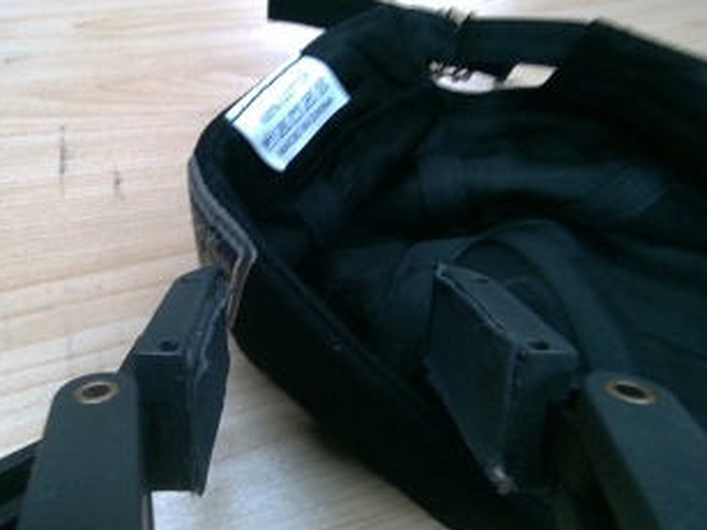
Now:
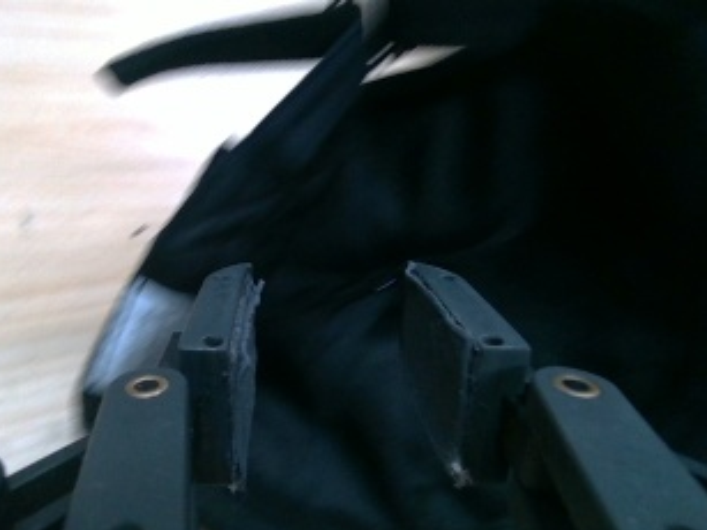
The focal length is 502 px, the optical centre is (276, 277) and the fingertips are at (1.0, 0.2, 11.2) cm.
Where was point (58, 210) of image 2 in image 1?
[152, 168]
